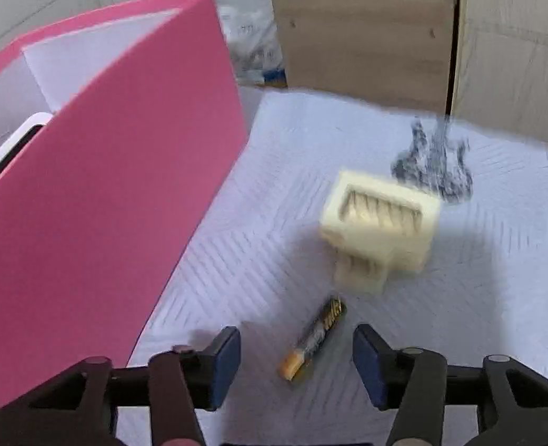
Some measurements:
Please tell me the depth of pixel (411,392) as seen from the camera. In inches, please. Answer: About 3 inches
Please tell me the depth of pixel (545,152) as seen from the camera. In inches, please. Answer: About 9 inches
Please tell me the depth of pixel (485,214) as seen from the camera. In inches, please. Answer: About 8 inches
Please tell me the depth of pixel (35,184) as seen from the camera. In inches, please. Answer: About 4 inches
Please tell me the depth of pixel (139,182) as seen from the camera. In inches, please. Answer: About 7 inches
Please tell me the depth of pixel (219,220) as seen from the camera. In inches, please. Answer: About 9 inches
